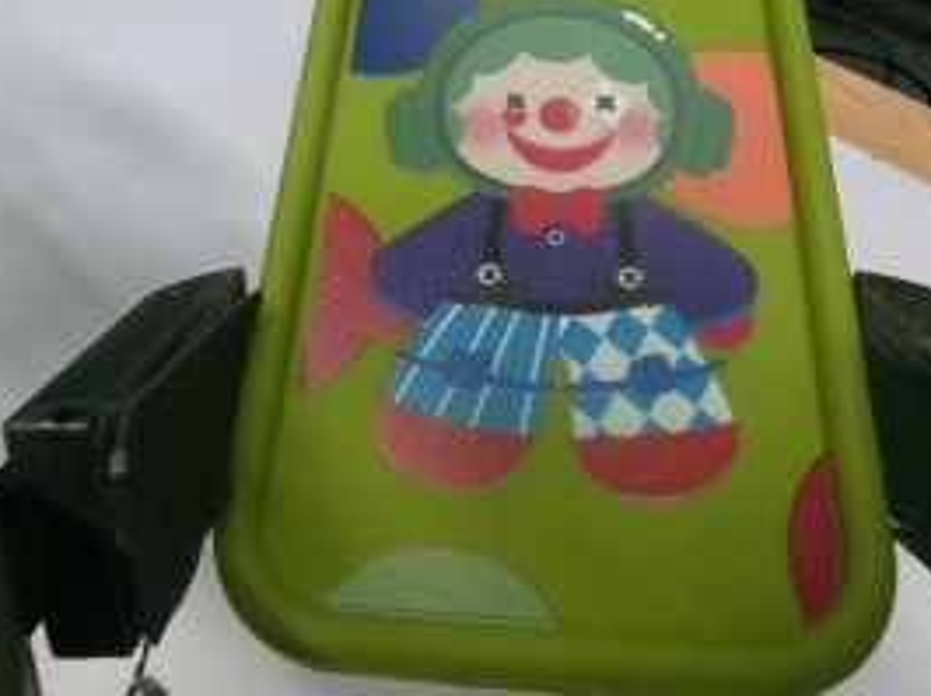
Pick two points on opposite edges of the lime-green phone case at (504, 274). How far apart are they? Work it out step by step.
True size: about 6.6 cm
Edges: (264, 274), (848, 274)
Size in the image = 848 - 264 = 584 px
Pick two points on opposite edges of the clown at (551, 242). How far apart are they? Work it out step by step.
True size: about 3.8 cm
Edges: (401, 237), (733, 249)
Size in the image = sqrt((733 - 401)^2 + (249 - 237)^2) = 332 px
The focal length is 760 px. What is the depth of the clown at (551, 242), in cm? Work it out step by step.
Distance from the camera = focal length * true size / size in the image = 760 * 3.8 / 332 = 8.7 cm
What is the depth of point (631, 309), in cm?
8.4
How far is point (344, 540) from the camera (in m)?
0.080
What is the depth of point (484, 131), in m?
0.095
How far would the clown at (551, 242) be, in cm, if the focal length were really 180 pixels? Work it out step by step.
Distance from the camera = focal length * true size / size in the image = 180 * 3.8 / 332 = 2.1 cm
